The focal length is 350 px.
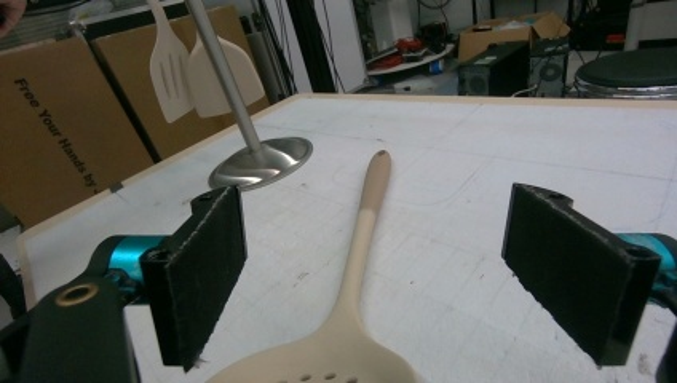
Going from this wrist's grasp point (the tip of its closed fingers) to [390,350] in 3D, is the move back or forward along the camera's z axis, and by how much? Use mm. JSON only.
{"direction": "forward", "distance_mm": 65}

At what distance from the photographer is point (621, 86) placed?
2.957 feet

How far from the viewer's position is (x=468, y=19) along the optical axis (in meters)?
3.204

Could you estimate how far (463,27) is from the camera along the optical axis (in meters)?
3.267

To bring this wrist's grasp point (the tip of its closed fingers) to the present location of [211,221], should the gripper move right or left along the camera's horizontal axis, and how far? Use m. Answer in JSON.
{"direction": "left", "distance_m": 0.038}

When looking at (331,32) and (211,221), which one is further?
(331,32)

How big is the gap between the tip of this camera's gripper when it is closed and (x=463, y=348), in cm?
12.0

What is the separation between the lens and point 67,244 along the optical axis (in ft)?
1.371

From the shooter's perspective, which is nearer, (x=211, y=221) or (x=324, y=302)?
(x=211, y=221)

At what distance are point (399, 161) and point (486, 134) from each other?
3.92 inches

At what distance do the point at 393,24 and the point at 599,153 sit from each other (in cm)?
312.4

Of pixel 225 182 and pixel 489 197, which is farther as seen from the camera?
pixel 225 182

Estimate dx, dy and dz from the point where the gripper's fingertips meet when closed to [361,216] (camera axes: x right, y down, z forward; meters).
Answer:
(0.009, 0.014, 0.168)

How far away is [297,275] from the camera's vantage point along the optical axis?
266mm

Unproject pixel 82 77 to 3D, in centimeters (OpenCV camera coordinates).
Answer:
(-119.9, -52.9, 160.9)

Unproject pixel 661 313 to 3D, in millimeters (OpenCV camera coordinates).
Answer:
(161, 61, 172)

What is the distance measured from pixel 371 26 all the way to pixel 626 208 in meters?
3.338

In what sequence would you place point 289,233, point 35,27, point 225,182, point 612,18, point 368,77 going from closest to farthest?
1. point 289,233
2. point 225,182
3. point 35,27
4. point 612,18
5. point 368,77

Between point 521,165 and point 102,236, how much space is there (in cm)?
46.4

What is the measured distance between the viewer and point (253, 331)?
0.756 ft

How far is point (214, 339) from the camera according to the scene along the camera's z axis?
23.4 centimetres

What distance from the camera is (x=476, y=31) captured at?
2544mm

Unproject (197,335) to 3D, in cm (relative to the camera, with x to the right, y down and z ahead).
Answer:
(-2.9, 3.0, 7.1)

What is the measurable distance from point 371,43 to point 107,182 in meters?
2.466

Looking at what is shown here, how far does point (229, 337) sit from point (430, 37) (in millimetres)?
3462

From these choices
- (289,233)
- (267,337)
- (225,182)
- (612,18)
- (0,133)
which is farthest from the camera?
(612,18)

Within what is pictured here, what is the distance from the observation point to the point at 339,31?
8.284 feet
